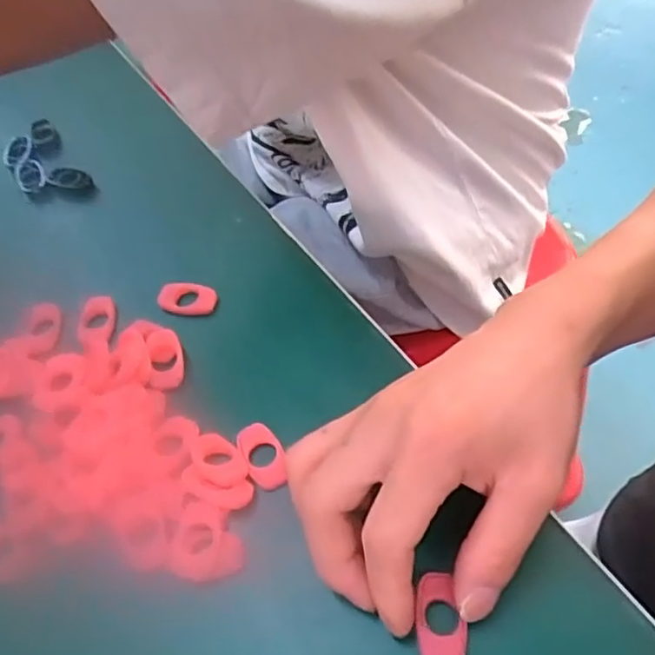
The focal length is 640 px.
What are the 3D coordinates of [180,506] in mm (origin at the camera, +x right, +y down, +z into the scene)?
(-65, 79, 283)

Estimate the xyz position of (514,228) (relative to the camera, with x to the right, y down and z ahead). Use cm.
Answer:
(15.1, -8.0, 51.8)

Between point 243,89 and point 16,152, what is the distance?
0.250 metres

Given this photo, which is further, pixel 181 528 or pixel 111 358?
pixel 111 358

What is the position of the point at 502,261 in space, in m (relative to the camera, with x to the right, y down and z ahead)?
(0.140, -0.053, 0.513)

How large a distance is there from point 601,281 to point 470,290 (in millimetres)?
217

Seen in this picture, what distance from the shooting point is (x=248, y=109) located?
0.989 ft

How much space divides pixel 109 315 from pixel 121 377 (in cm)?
5.4

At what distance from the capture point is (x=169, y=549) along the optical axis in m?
0.275

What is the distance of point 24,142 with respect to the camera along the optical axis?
46.2 cm

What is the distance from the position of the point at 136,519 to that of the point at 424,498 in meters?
0.136

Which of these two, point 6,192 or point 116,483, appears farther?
point 6,192

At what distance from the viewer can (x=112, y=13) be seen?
0.789 feet

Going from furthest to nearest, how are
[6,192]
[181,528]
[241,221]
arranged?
[6,192], [241,221], [181,528]

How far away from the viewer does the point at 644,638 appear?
0.240m

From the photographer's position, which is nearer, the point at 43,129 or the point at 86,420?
the point at 86,420

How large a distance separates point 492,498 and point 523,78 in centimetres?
34.7

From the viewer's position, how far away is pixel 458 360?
0.840 ft

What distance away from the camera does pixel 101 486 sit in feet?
0.963

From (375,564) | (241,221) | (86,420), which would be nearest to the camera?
(375,564)

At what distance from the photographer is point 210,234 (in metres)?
0.410

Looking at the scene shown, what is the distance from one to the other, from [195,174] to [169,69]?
0.481 feet

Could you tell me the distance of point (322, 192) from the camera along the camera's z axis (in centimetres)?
51.6
